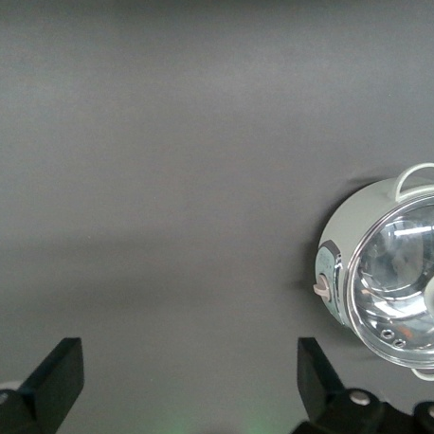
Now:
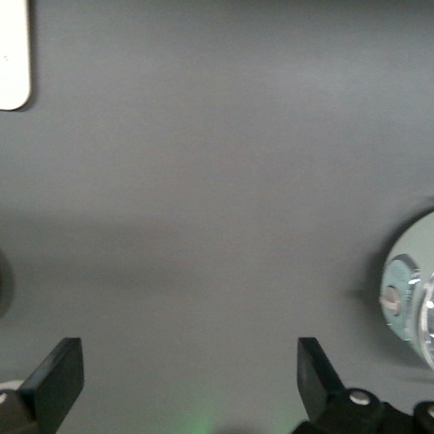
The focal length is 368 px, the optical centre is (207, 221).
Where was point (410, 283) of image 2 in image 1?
[335, 268]
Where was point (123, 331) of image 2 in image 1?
hidden
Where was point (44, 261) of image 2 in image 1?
out of view
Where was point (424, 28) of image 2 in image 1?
[312, 20]
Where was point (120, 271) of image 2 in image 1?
[62, 299]
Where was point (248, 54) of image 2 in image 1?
[148, 67]
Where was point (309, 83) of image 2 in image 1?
[212, 87]
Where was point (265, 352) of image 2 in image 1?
[220, 355]
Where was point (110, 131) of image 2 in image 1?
[25, 162]
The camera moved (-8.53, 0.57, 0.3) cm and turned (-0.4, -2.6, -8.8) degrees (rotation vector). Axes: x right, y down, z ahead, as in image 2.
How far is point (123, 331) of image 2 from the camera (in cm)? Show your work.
In image 1: hidden, so can't triangulate
Depth ~ 65.0 cm
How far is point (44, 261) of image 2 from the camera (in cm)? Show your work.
In image 1: out of view, so can't triangulate
Depth ~ 62.8 cm
